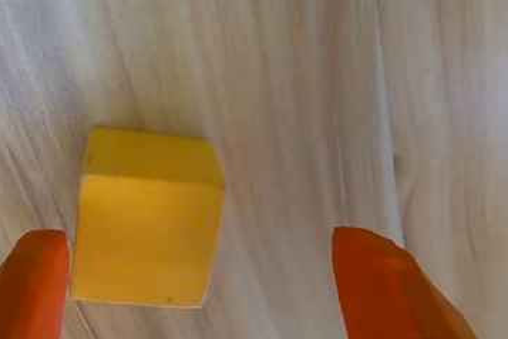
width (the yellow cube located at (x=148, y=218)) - 3.9 centimetres
